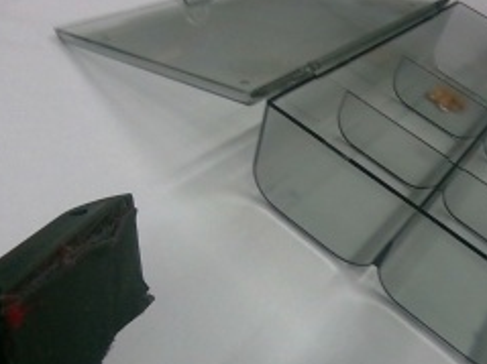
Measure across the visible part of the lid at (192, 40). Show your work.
Physical span ~ 15.0 cm
Endpoints: (74, 43), (392, 35)
Span in the image = sqrt((392 - 74)**2 + (43 - 35)**2) = 318 px
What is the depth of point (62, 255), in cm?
6.4
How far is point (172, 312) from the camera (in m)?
0.140
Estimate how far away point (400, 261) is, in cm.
15.0
